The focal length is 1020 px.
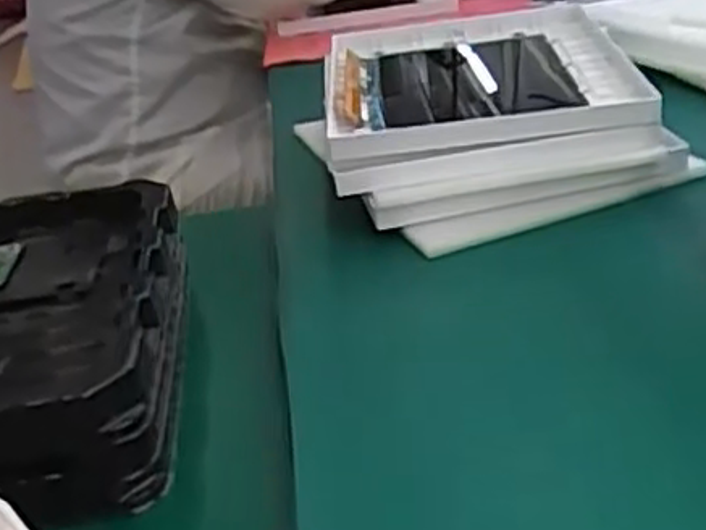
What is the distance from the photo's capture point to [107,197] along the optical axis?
2.646ft

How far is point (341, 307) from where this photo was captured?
74.3 centimetres

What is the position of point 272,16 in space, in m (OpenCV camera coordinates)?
(-0.123, -0.379, 1.549)

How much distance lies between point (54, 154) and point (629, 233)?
3.791ft

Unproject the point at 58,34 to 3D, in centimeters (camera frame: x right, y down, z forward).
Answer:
(-46.8, -36.7, 162.5)

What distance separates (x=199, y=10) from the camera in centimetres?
172.2

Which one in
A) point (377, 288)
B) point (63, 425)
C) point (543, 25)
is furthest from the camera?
point (543, 25)

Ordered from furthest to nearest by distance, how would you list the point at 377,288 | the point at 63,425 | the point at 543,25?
the point at 543,25, the point at 377,288, the point at 63,425

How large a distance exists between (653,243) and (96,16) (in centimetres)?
109.2

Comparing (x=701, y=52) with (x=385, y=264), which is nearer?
(x=385, y=264)

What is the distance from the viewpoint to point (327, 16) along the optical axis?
1.585 meters

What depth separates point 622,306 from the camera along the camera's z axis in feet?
2.474

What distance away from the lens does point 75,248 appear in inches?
30.97

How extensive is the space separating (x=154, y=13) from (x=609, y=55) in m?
0.949

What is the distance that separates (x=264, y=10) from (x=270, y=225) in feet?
2.531

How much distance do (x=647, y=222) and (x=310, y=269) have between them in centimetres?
27.0

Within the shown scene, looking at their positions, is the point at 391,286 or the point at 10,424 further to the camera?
the point at 391,286

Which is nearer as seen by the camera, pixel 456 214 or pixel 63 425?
pixel 63 425

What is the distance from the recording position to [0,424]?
54.2 centimetres

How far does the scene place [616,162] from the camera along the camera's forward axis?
810 mm

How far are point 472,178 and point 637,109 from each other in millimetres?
140

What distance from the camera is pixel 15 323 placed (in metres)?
0.667

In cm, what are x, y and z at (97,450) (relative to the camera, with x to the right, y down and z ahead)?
(-13.4, 9.7, 53.8)
